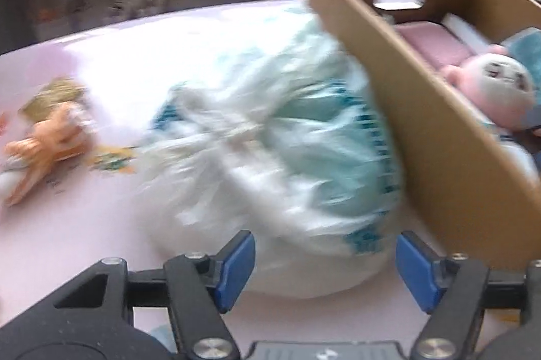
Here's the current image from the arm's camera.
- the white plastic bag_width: 20.1 cm
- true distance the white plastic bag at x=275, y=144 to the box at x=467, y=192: 14.0 cm
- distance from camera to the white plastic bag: 26.6 cm
